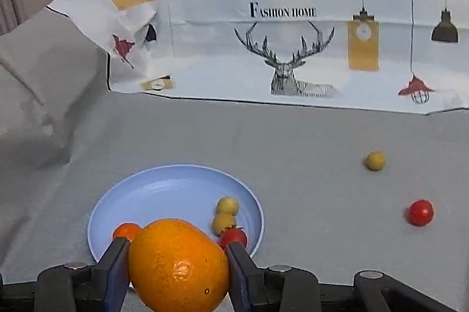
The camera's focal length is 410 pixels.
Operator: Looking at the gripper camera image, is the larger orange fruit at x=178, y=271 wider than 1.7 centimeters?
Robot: Yes
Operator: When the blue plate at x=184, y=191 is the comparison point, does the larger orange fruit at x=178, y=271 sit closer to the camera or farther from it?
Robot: Closer
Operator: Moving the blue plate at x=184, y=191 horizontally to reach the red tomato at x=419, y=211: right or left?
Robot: Right
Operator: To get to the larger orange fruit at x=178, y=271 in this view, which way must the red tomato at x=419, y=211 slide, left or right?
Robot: Left
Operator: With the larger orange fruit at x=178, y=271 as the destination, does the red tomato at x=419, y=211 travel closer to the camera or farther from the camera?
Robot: Closer
